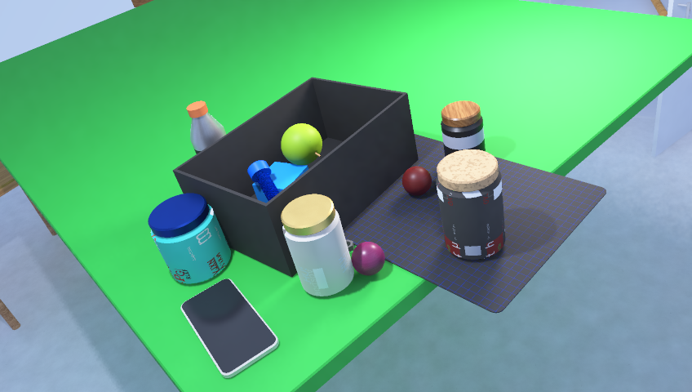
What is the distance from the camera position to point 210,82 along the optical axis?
139.5 cm

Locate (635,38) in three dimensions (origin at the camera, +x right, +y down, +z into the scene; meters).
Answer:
(0.559, -0.303, 1.110)

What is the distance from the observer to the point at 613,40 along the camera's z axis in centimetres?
112.4

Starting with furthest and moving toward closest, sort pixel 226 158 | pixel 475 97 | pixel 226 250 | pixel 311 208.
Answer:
pixel 475 97, pixel 226 158, pixel 226 250, pixel 311 208

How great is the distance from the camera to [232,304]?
73.5 centimetres

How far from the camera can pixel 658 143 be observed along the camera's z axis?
6.452ft

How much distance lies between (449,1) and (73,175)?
1003 mm

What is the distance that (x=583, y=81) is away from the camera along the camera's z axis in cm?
102.1

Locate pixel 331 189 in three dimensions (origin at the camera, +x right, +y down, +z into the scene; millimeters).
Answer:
(-19, -9, 779)

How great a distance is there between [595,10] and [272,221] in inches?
37.37

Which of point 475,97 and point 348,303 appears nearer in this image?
point 348,303

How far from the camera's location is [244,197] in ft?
2.364

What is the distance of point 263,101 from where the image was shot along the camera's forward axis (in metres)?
1.239

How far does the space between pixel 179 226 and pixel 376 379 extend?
92.6cm

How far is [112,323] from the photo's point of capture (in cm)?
189.0

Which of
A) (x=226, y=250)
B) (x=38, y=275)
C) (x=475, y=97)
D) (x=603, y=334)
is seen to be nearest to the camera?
(x=226, y=250)

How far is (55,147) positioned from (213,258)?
2.314 feet

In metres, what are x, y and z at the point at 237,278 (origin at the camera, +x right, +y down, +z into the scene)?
(-0.148, 0.113, 0.785)

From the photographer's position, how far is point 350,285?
729 mm

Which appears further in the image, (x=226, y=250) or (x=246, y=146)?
(x=246, y=146)

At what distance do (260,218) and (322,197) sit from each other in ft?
0.290

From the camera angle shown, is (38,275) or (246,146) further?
(38,275)

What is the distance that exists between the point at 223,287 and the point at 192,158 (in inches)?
7.74
